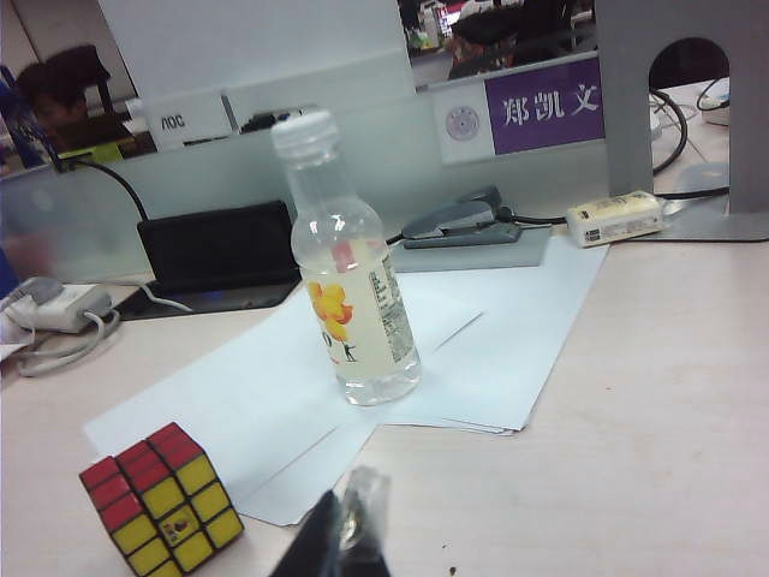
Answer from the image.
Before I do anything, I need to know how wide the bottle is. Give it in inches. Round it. Approximately 2 inches
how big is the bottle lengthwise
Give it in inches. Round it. Approximately 8 inches
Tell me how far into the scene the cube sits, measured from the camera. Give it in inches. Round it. Approximately 11 inches
